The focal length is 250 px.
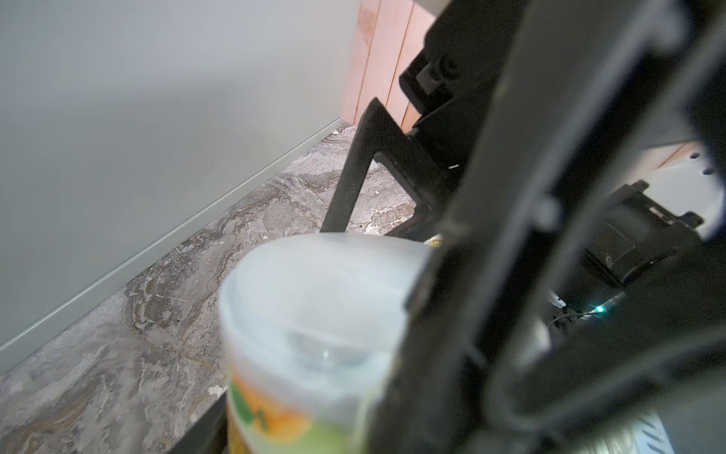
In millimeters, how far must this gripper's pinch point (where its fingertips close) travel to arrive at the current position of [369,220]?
287

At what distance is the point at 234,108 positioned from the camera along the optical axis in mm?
267

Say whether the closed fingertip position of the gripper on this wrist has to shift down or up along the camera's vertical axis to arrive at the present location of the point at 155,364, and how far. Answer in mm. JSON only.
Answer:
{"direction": "down", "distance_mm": 44}

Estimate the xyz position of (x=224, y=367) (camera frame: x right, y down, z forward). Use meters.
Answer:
(-0.107, 0.102, 0.207)

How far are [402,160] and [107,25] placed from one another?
0.626ft

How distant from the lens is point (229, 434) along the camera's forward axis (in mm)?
60

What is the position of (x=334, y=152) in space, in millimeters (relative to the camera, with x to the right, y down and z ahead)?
(-41, -142, 477)

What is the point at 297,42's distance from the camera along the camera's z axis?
1.037 feet

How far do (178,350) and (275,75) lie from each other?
0.286 metres

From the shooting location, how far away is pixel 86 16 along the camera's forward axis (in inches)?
5.58

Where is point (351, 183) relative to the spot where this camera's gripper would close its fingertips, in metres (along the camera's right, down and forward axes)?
(-0.001, -0.072, 0.020)

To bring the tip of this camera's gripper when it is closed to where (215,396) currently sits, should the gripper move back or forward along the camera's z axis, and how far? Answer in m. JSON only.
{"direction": "forward", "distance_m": 0.100}

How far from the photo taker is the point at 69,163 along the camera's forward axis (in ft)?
0.527

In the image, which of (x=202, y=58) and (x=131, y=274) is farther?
(x=131, y=274)

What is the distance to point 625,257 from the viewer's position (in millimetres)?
261

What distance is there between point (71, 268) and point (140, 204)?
0.201 feet

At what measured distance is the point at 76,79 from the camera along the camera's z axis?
0.486 ft

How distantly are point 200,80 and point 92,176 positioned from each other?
0.352 ft

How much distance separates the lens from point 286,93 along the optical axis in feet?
1.113

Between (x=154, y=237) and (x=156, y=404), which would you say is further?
(x=154, y=237)

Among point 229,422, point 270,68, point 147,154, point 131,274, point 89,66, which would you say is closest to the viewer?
point 229,422

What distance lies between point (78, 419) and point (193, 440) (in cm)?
19.4

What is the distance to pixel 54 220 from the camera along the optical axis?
0.543 ft

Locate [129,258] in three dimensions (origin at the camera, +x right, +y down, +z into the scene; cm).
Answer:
(-20.0, 2.0, 22.5)

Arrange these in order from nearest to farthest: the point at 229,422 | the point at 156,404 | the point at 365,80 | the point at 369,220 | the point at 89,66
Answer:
1. the point at 229,422
2. the point at 89,66
3. the point at 156,404
4. the point at 369,220
5. the point at 365,80

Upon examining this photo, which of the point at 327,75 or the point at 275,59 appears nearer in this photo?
the point at 275,59

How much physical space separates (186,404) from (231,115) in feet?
0.808
